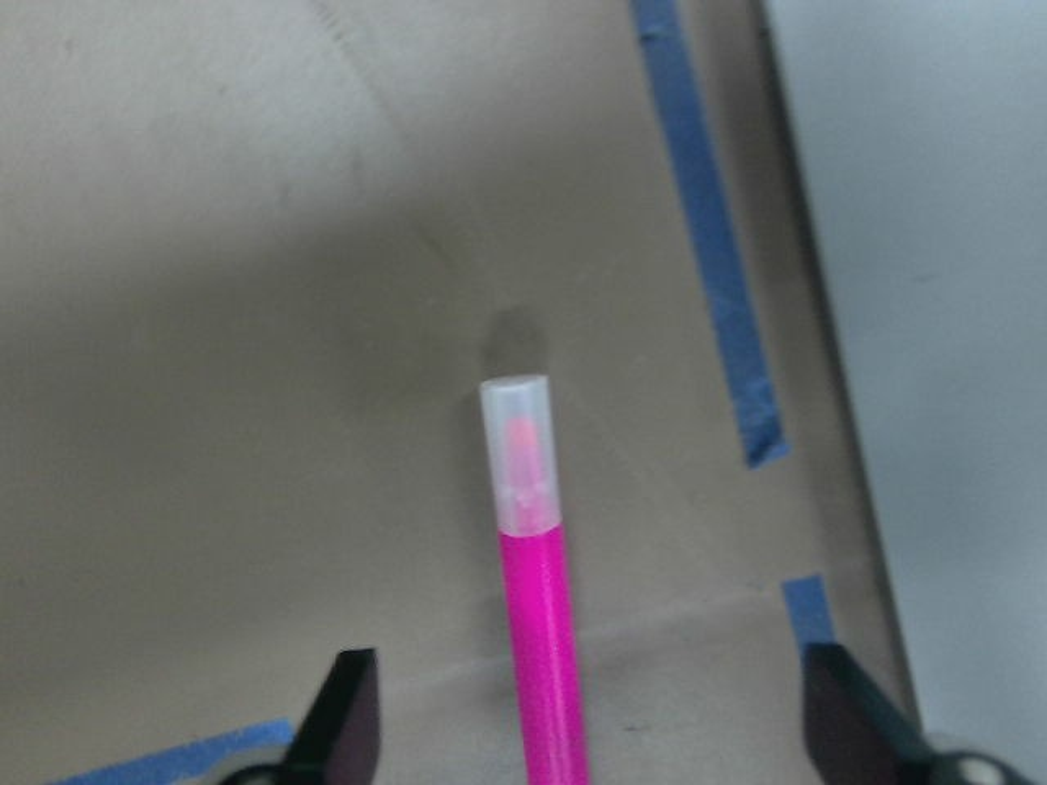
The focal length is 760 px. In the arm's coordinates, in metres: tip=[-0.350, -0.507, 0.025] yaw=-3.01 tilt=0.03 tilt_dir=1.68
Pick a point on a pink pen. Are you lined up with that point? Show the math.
Pink pen: at (540, 620)
Spot straight below the gripper: (578, 610)
Gap right in the picture: about -0.009 m
Gap up in the picture: about 0.001 m
Picture right, in the arm's axes = (cos(yaw), sin(yaw)) = (cos(-3.01), sin(-3.01)) = (-0.991, -0.131)
Picture up, in the arm's axes = (-sin(yaw), cos(yaw)) = (0.131, -0.991)
Move = gap right * picture right + gap up * picture up = -0.009 * (-0.991, -0.131) + 0.001 * (0.131, -0.991) = (0.009, 0.000) m
New position = tip + move = (-0.350, -0.507) + (0.009, 0.000) = (-0.341, -0.507) m
Distance to move = sqrt(0.009^2 + 0.000^2) = 0.009 m
Lined up (within 0.02 m)? 0.009 < 0.02, so yes
